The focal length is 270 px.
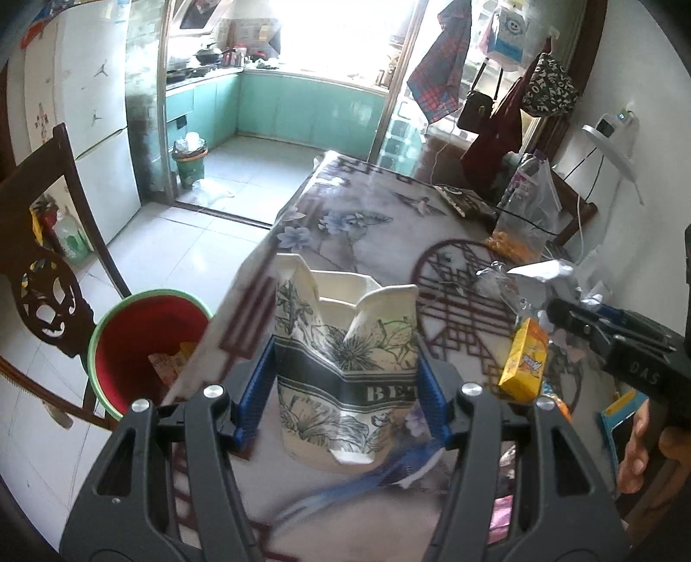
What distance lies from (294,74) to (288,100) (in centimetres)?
28.4

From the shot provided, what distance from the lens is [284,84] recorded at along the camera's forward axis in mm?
2027

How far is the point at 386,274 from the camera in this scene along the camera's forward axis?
0.411m

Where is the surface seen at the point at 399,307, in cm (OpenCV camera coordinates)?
(2.3, 1.5, 10.6)

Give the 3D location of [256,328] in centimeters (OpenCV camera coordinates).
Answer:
(-10.3, 6.8, 29.8)

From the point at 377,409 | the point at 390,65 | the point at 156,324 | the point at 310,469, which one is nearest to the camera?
the point at 377,409

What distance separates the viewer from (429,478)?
0.698 feet

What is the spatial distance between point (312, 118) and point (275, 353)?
2.657 m

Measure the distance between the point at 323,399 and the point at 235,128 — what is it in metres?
2.981

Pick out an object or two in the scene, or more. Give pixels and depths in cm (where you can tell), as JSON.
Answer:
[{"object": "wooden chair", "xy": [48, 276]}, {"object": "crushed paper cup", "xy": [342, 359], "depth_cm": 10.2}, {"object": "yellow snack box", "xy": [524, 359], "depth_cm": 30.1}]

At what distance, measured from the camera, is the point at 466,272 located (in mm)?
463

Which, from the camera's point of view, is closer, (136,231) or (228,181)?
(136,231)

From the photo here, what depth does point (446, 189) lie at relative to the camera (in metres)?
0.641

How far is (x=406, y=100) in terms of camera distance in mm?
932

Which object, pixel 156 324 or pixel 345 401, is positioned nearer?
pixel 345 401

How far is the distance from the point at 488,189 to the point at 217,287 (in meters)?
1.372

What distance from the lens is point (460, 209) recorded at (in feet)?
1.931

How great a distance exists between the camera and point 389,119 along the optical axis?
1005 millimetres
